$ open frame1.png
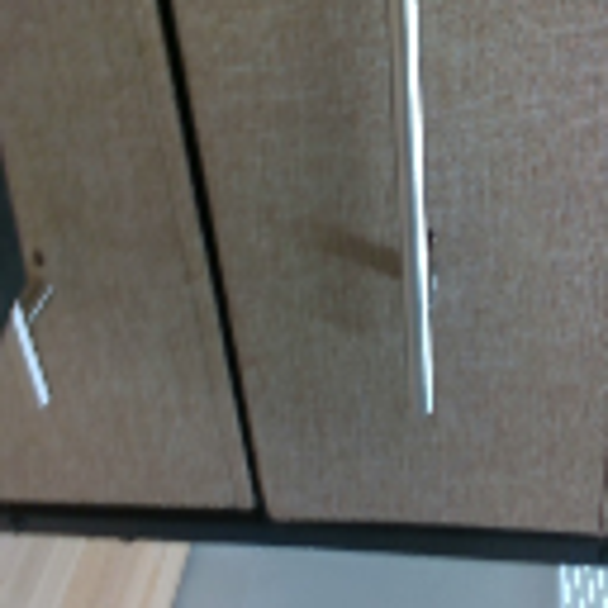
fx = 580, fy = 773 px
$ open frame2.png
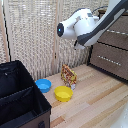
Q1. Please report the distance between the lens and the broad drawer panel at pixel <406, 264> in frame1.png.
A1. 25.3 cm

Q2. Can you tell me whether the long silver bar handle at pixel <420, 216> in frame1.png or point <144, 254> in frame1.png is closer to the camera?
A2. the long silver bar handle at pixel <420, 216> in frame1.png

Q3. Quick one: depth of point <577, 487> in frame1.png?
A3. 31.0 cm

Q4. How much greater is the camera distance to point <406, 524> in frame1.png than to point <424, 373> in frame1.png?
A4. 7.5 cm

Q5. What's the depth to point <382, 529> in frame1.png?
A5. 34.9 cm

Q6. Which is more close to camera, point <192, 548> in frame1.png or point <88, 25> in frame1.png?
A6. point <88, 25> in frame1.png

